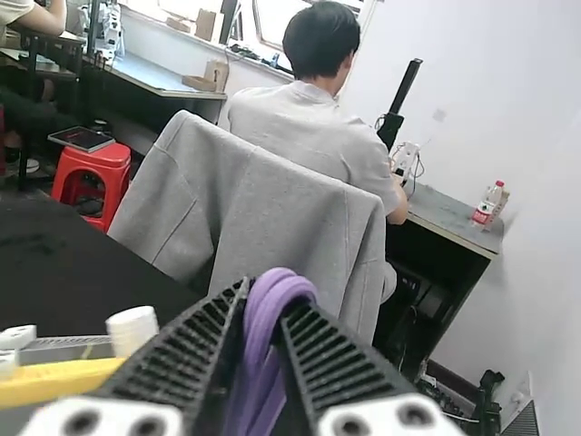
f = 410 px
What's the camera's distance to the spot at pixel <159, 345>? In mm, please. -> Around 94 millimeters.
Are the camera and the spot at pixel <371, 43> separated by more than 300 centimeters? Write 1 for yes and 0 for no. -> 0
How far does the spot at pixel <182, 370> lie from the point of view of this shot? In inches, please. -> The camera is 3.5 inches from the spot at pixel <182, 370>.
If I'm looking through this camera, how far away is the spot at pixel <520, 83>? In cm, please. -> It's about 184.5 centimeters away.
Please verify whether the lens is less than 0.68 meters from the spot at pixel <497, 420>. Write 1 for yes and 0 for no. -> 0
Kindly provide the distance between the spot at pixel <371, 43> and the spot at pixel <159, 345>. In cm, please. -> Estimated: 222.2 centimeters.
